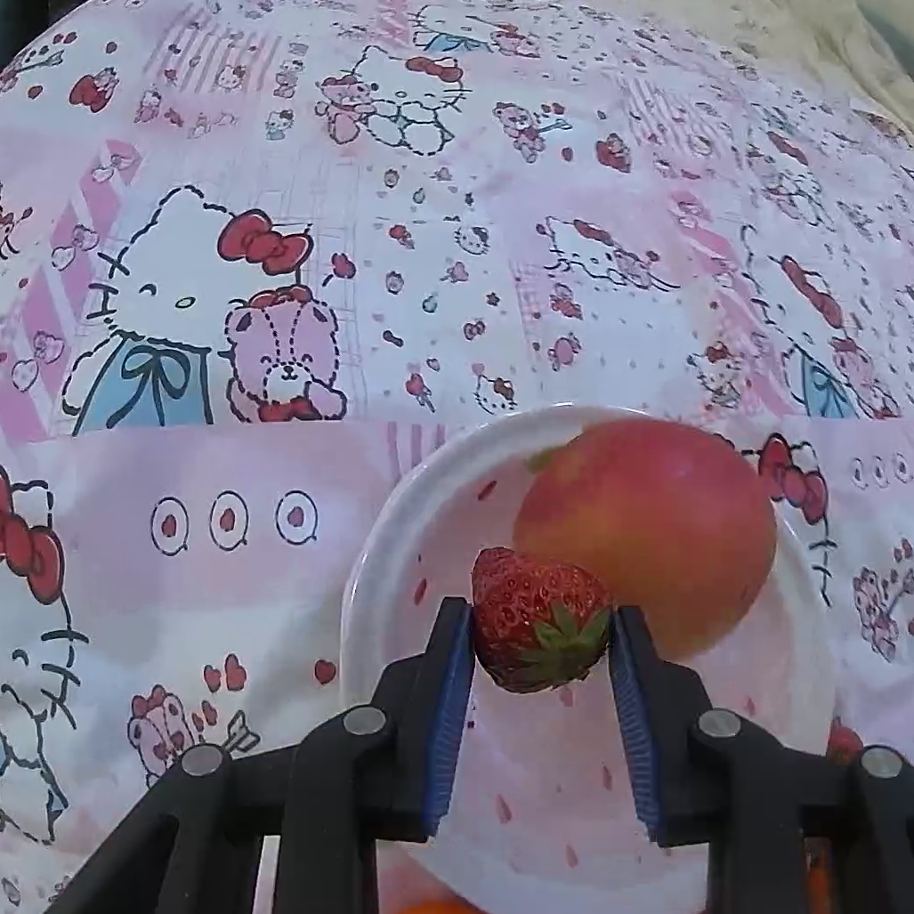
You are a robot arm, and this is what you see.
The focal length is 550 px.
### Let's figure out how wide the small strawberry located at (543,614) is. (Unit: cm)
Around 3.0 cm across.

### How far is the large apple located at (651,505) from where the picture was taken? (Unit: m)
Somewhere near 0.148 m.

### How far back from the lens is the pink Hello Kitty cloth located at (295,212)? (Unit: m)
Depth: 0.208 m.

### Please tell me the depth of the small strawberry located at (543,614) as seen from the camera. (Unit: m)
Depth: 0.118 m.

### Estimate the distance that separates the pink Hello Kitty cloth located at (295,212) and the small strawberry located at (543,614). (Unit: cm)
20.7 cm or so.

